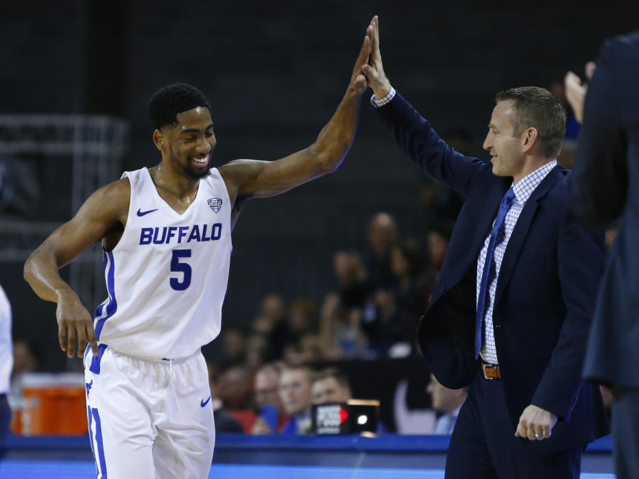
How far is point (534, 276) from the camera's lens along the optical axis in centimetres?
610

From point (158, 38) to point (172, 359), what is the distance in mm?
18345

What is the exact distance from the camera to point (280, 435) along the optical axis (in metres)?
9.75

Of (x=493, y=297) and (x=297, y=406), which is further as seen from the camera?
(x=297, y=406)

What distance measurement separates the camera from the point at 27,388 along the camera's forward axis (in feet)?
50.6

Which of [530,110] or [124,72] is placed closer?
[530,110]

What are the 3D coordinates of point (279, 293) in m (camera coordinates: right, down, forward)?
(-0.52, 0.70, 22.73)

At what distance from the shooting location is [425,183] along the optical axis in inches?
788

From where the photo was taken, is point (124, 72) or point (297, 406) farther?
point (124, 72)

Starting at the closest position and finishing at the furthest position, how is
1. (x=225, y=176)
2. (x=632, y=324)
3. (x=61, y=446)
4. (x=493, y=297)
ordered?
(x=632, y=324) → (x=493, y=297) → (x=225, y=176) → (x=61, y=446)

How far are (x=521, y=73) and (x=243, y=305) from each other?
15.6 feet

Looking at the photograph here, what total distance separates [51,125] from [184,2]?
4729 millimetres

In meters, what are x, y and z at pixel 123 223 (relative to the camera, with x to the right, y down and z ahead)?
(-0.81, -0.07, 7.27)

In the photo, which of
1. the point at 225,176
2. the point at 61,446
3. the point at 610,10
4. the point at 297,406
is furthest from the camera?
the point at 610,10

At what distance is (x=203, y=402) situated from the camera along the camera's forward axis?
7.24 metres

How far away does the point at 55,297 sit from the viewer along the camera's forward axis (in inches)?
267

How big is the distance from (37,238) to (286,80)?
178 inches

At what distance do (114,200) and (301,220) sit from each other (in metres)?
16.6

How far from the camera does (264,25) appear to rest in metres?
24.7

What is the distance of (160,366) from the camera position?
7.14 meters

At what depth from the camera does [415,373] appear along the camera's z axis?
483 inches

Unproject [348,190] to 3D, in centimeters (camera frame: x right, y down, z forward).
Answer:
(39, -66, 2364)

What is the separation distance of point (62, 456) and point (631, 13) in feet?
45.8
